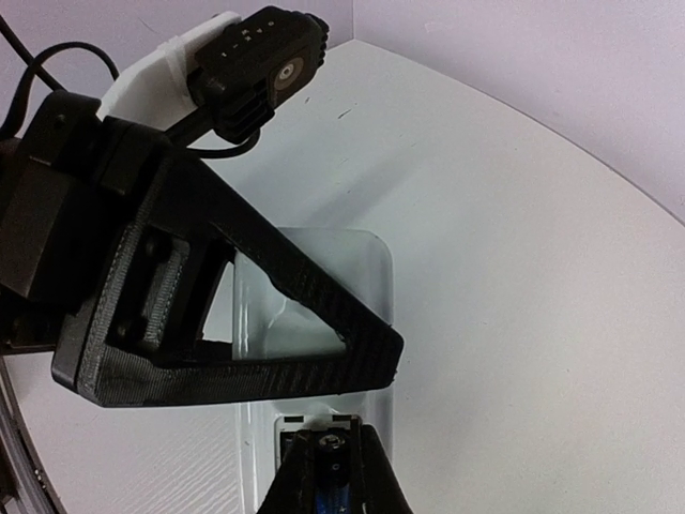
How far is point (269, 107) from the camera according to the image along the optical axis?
0.129 m

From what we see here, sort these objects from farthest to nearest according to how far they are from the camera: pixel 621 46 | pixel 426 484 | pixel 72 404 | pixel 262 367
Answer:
pixel 621 46 > pixel 72 404 > pixel 426 484 > pixel 262 367

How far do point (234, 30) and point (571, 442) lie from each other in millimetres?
335

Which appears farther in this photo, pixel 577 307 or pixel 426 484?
pixel 577 307

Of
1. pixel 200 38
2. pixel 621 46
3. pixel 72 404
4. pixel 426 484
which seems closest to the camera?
pixel 200 38

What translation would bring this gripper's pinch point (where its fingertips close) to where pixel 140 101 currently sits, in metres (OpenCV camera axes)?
(-0.063, -0.103, 0.008)

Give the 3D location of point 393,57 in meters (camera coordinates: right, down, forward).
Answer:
(0.089, -0.306, 0.501)

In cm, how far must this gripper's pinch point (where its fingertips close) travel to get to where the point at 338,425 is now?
0.8

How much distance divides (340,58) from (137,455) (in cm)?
55.9

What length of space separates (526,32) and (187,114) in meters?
0.501

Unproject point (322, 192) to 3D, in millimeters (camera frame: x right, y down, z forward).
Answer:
(-12, -65, 364)

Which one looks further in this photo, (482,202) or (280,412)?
(482,202)

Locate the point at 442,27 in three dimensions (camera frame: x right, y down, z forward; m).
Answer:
(0.173, -0.369, 0.494)

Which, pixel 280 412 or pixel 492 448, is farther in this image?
pixel 492 448

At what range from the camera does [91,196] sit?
64mm

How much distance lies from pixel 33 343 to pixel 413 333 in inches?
10.25

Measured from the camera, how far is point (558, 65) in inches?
15.66

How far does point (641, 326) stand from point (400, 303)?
247 millimetres

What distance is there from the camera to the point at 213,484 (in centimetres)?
22.9

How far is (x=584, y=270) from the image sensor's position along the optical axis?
0.991 ft

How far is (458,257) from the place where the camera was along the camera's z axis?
0.318 m

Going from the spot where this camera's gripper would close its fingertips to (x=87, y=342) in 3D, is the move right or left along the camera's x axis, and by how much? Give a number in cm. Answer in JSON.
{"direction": "left", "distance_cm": 5.0}

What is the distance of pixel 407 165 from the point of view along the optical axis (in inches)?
14.85

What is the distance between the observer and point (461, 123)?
0.413 metres

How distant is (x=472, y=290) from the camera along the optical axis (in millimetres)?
299

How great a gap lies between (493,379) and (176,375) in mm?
256

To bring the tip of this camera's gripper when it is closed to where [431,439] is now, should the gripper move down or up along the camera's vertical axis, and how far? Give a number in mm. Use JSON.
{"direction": "down", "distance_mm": 80}
